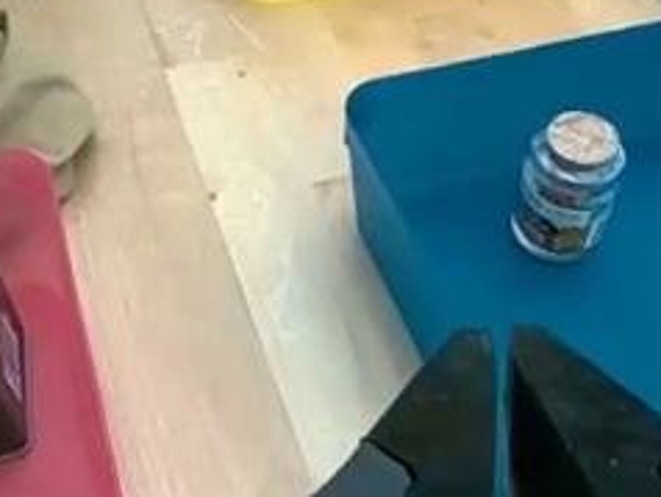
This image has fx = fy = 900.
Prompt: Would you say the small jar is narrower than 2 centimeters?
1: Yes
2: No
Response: 2

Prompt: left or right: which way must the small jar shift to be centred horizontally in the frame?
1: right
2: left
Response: 2

